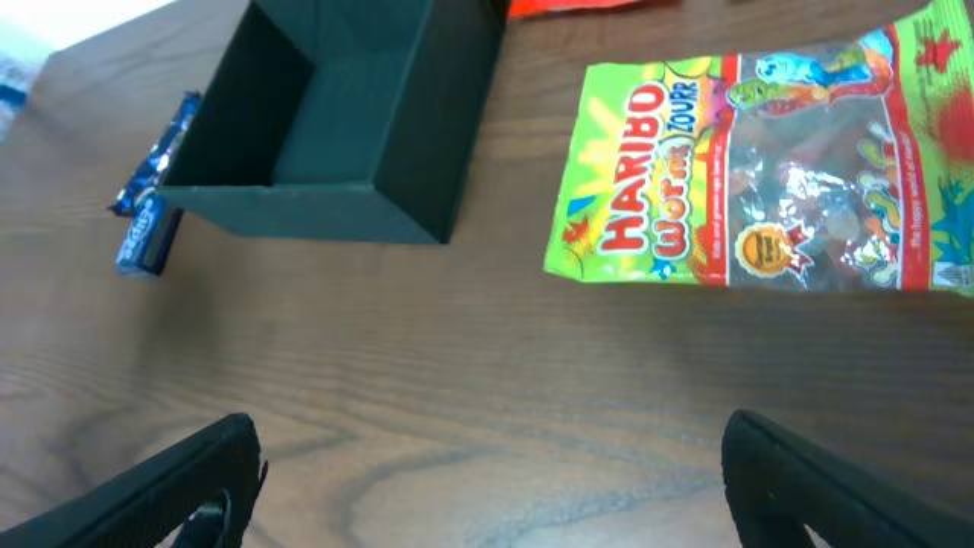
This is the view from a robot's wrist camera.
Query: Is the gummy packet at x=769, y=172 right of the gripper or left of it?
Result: Looks like right.
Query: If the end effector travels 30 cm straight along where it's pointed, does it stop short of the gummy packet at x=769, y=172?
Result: No
